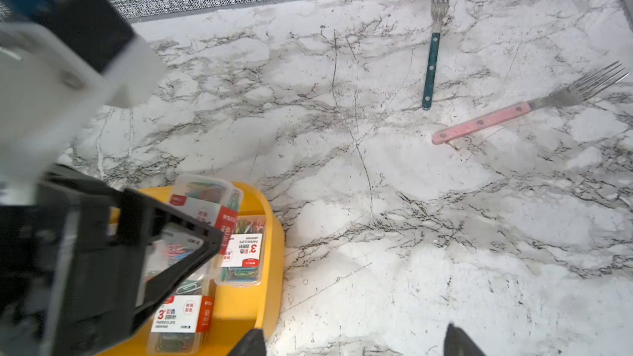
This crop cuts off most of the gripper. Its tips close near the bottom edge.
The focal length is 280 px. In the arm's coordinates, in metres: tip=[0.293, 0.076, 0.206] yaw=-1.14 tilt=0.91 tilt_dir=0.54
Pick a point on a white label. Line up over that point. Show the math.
White label: pixel (243, 251)
Where the gripper would land: (383, 334)
Gap right in the image: about -0.143 m
Gap up in the image: about 0.074 m
Image right, in the arm's axes = (cos(yaw), sin(yaw)) = (cos(-1.14), sin(-1.14)) = (0.418, -0.909)
Image up, in the arm's axes = (-sin(yaw), cos(yaw)) = (0.909, 0.418)
Move = gap right * image right + gap up * image up = -0.143 * (0.418, -0.909) + 0.074 * (0.909, 0.418) = (0.007, 0.161) m
New position = tip + move = (0.293, 0.076) + (0.007, 0.161) = (0.300, 0.237) m
Length of the move = sqrt(0.007^2 + 0.161^2) = 0.161 m
Lined up before the move (within 0.02 m)? 0.161 >= 0.02, so no
